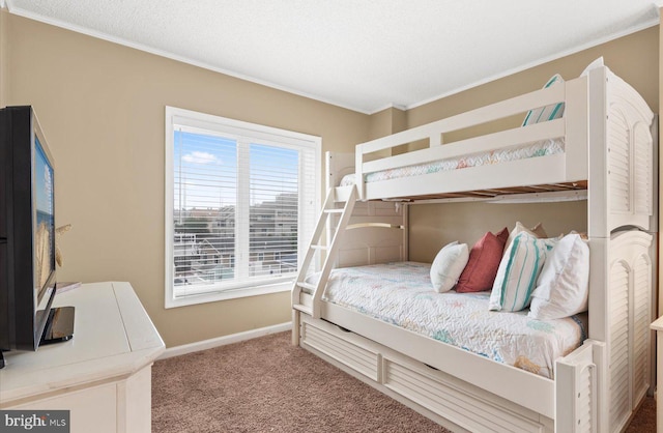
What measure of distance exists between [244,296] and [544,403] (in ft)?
7.90

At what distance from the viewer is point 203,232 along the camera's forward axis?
2.93 meters

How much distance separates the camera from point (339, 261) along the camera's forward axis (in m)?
3.10

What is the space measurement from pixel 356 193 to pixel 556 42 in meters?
1.84

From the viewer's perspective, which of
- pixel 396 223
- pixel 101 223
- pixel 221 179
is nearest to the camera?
pixel 101 223

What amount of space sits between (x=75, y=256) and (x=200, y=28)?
1794mm

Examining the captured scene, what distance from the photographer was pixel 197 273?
2.90m

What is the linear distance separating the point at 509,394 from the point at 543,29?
232 cm

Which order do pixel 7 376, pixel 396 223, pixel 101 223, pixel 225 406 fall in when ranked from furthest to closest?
pixel 396 223 > pixel 101 223 > pixel 225 406 > pixel 7 376

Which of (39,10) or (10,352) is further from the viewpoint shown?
(39,10)

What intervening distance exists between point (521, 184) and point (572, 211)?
1169mm

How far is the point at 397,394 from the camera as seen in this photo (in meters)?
2.03

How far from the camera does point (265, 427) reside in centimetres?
179

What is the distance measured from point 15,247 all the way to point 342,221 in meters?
2.10

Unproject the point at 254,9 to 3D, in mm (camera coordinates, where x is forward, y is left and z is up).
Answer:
(2137, 485, 1298)

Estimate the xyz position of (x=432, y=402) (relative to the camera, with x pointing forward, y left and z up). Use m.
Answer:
(1.84, -0.55, -1.00)

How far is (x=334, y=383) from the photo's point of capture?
7.36 ft

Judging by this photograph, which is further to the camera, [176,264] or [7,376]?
[176,264]

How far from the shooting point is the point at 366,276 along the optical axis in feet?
8.57

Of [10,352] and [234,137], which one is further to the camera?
[234,137]

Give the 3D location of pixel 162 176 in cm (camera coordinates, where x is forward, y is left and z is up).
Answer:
(270, 134, 32)

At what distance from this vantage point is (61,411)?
754 millimetres

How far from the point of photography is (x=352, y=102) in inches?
148
